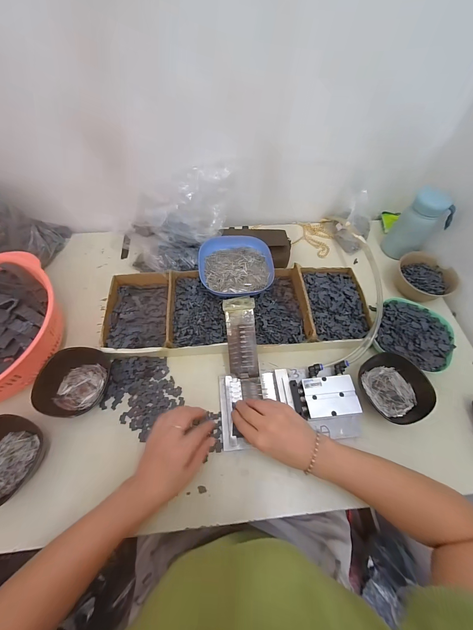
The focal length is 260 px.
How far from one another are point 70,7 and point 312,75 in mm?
572

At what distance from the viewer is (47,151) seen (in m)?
0.609

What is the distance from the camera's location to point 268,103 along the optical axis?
2.448 feet

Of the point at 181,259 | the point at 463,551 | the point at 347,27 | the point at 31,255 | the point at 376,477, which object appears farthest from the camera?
the point at 347,27

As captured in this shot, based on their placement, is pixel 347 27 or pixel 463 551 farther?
pixel 347 27

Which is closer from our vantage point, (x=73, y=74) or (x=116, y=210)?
(x=73, y=74)

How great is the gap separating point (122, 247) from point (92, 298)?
0.480 feet

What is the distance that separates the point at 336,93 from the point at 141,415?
0.883 metres

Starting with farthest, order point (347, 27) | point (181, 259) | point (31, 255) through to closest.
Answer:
point (347, 27)
point (181, 259)
point (31, 255)

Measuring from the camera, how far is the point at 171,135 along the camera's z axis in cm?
77.3

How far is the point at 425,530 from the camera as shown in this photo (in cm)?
29.5

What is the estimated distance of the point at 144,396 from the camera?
1.442 ft

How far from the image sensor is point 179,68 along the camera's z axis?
0.707 m

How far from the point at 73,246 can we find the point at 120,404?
404mm

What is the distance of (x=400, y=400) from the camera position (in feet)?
1.407

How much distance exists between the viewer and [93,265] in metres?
0.588

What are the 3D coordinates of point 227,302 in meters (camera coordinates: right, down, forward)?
(-0.016, -0.023, 0.455)

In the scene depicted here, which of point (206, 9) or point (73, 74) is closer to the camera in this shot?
point (73, 74)

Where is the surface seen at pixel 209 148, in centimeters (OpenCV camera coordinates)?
(-8.6, -52.2, 81.4)

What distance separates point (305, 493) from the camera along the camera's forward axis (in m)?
0.377

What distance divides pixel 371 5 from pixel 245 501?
1020 millimetres

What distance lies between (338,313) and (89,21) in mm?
846

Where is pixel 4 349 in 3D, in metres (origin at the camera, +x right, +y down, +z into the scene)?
(-0.402, 0.059, 0.450)
